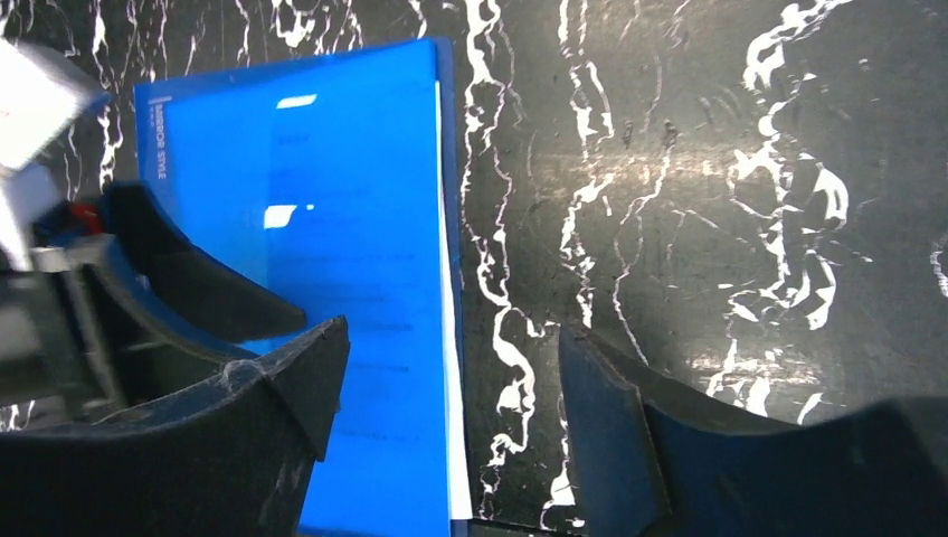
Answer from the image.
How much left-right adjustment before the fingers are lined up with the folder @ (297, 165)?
4.3in left
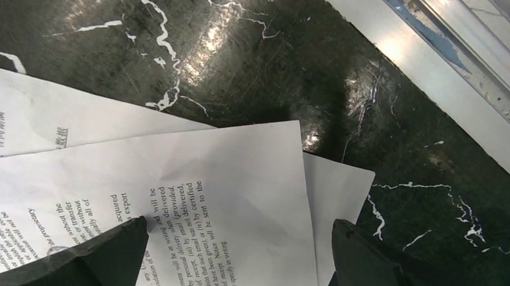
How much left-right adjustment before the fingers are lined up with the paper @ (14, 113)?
3.6in left
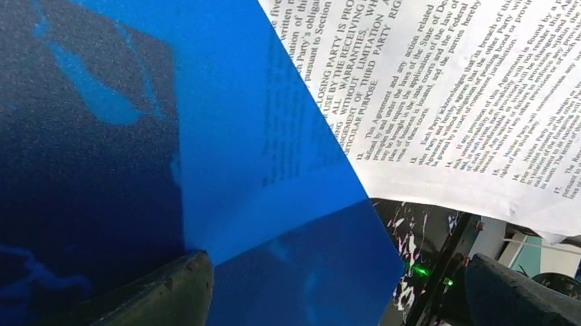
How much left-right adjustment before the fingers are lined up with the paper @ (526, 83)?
3.4in right
